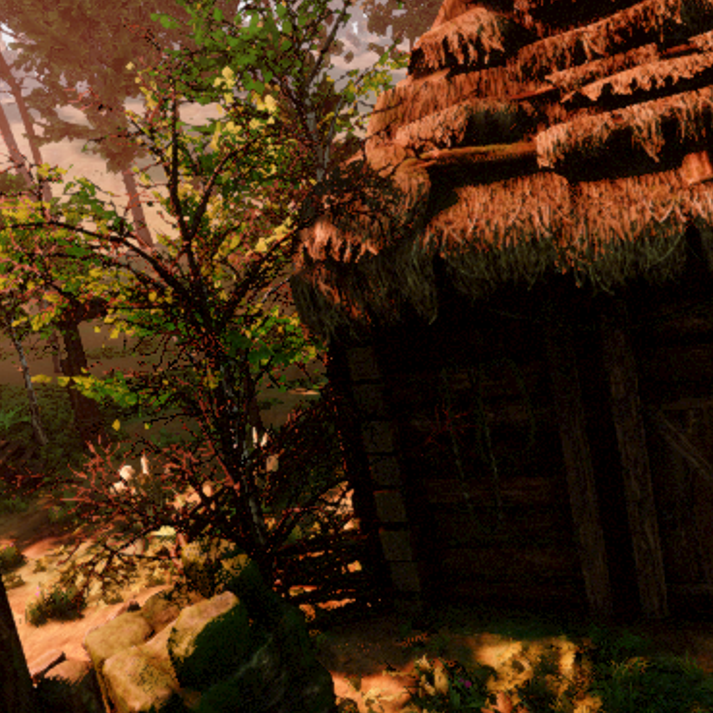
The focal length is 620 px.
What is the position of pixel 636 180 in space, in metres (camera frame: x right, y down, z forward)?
(2.05, -1.32, 4.77)

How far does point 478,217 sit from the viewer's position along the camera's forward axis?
4977 millimetres

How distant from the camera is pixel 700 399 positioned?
548 centimetres

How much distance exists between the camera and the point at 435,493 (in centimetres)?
637

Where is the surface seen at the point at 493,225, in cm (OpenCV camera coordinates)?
(104, -104, 489)

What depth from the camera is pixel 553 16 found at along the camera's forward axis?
5.74 m

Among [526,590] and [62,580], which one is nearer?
[526,590]

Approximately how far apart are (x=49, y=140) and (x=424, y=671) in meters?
45.3

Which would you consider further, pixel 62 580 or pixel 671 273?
pixel 62 580

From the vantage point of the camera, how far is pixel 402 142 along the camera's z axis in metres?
5.72

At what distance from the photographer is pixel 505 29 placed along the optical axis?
5.74m

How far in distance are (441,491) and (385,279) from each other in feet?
7.63

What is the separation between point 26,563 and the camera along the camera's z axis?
921 cm

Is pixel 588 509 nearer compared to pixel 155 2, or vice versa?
pixel 588 509

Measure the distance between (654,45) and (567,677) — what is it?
5.19 metres

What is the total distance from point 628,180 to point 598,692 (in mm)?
3890

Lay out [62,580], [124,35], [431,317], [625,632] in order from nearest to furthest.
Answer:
[431,317]
[625,632]
[62,580]
[124,35]

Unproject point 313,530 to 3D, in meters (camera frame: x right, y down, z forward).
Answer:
(-0.63, 2.36, 8.60)

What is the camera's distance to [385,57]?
21.2 meters

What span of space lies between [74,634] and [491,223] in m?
6.42

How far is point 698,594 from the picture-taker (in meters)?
5.94

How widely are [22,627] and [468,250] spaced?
22.7 feet

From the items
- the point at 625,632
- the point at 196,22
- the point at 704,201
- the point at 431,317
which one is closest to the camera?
the point at 704,201
